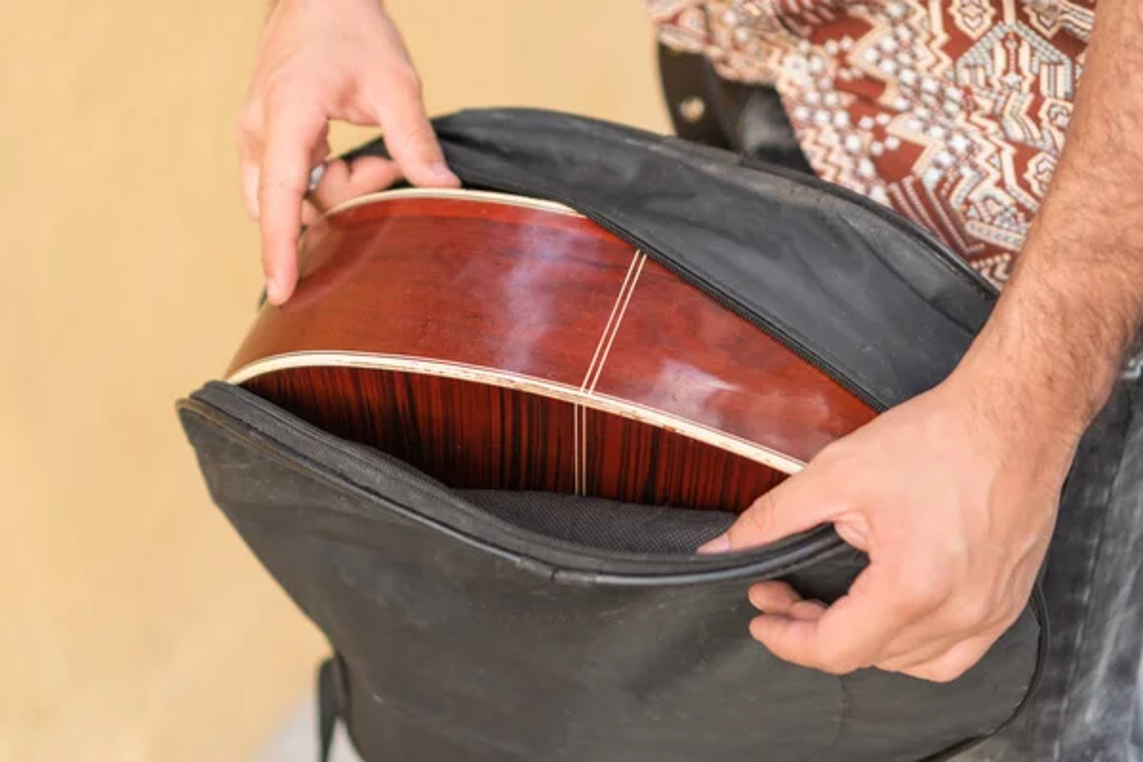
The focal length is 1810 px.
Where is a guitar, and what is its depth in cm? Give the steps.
Pixel: (536, 355)
Edges: (261, 309), (862, 423)
Size in the image = √((862 - 261)² + (423 - 309)²) = 612 px
True size ≈ 31.0 cm
Distance from the camera = focal length × true size / size in the image = 1810 × 31.0 / 612 = 91.7 cm
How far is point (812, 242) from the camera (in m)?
0.917
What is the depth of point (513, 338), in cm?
91.1
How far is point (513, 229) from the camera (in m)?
0.937
